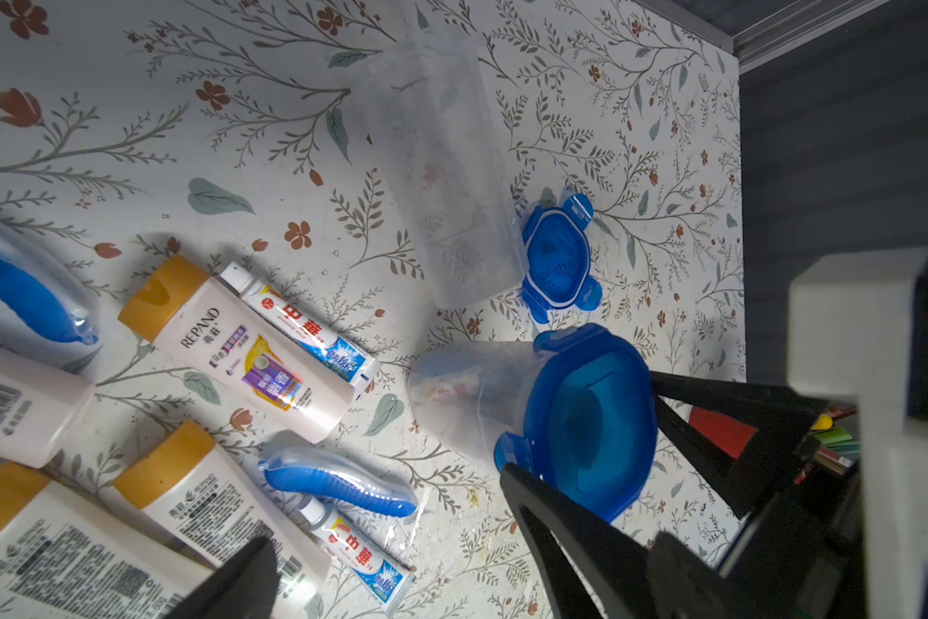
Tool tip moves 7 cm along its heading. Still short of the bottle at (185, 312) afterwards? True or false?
True.
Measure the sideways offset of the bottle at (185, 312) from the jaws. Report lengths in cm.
About 13.5 cm left.
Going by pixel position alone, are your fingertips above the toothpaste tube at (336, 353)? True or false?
False.
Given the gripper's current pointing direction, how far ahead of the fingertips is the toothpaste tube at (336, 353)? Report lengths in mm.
Approximately 150 mm.
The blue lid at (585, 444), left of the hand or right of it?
From what I can see, right.
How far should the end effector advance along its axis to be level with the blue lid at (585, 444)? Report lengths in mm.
70 mm ahead.
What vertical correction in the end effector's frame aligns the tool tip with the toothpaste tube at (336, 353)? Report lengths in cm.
Shift 3.0 cm down.
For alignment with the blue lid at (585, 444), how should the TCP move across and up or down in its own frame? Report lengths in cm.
Go 5.8 cm right and 3.0 cm down.
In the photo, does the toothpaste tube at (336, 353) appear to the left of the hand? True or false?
True.
